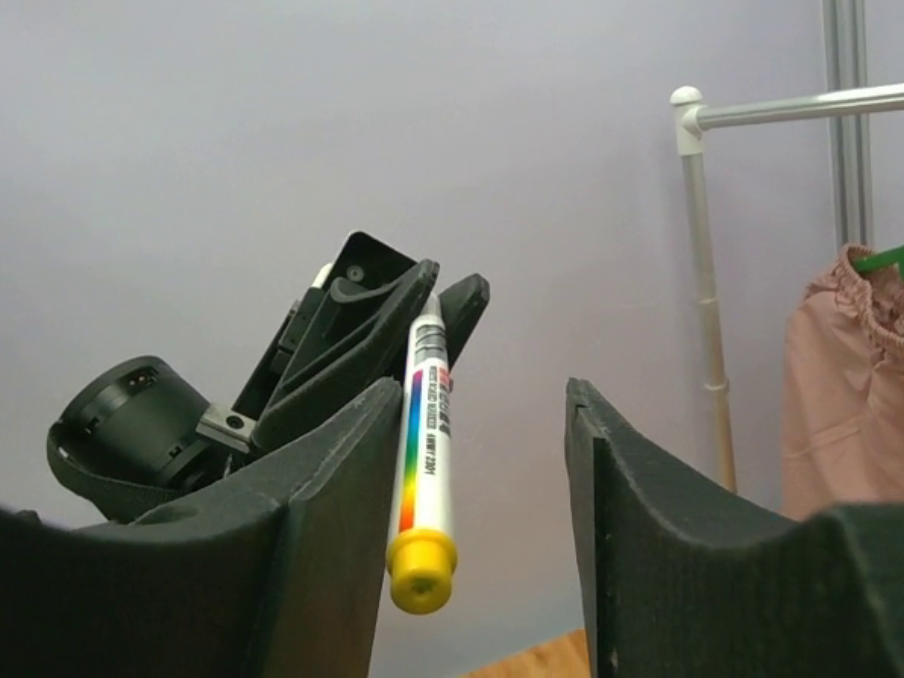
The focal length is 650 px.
Query: State the lateral offset of the yellow cap located at 423,552 with respect to the gripper tips. (in m) Leave out the unit. Positive means right.
Result: -0.006
